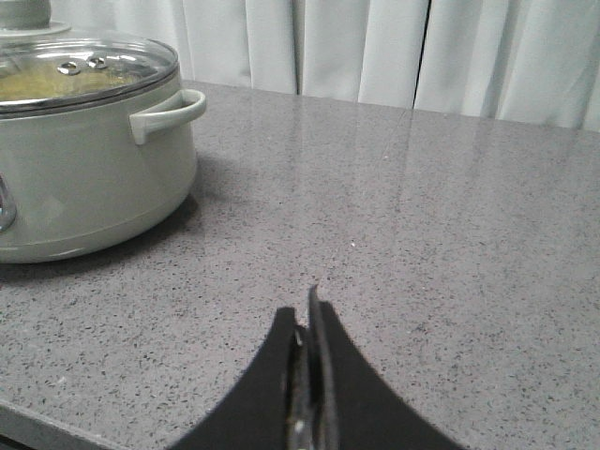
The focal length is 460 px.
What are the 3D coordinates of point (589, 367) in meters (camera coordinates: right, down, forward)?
(0.193, 0.101, 0.307)

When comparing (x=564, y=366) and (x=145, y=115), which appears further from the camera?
(x=145, y=115)

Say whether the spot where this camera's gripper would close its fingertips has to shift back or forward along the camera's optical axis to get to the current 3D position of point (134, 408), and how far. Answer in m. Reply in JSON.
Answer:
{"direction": "forward", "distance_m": 0.158}

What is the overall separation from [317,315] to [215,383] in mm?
209

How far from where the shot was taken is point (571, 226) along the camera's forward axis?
0.455 metres

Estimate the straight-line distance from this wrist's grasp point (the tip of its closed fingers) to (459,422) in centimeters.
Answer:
20.1

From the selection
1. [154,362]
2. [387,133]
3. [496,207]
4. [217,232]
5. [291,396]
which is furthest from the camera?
[387,133]

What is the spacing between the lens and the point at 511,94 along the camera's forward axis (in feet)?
2.265

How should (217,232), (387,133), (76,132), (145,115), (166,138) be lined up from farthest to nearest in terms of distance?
(387,133), (217,232), (166,138), (145,115), (76,132)

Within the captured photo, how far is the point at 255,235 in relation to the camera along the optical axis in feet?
1.404

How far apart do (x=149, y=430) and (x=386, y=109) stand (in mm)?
605

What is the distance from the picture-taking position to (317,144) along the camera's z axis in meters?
0.614

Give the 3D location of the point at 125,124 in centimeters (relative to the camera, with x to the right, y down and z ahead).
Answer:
(-12.8, -6.7, 34.6)

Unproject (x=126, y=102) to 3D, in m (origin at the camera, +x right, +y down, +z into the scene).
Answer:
(-0.126, -0.082, 0.342)

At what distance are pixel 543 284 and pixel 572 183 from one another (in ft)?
0.707

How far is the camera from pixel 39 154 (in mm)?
321

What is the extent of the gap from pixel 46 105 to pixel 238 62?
54.7 centimetres

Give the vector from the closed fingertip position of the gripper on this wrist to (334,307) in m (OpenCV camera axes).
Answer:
(0.025, 0.038, 0.233)

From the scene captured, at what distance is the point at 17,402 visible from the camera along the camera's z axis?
10.89 inches

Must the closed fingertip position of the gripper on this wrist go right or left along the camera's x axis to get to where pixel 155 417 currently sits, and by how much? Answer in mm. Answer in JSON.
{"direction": "left", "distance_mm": 85}

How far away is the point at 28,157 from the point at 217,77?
1.869ft

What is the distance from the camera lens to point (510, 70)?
684 millimetres

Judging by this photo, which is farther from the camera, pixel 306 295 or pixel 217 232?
pixel 217 232

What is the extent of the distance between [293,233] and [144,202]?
0.443 feet

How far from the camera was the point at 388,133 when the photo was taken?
2.151ft

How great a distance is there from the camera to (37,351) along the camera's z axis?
1.015 feet

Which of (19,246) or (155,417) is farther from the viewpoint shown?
(19,246)
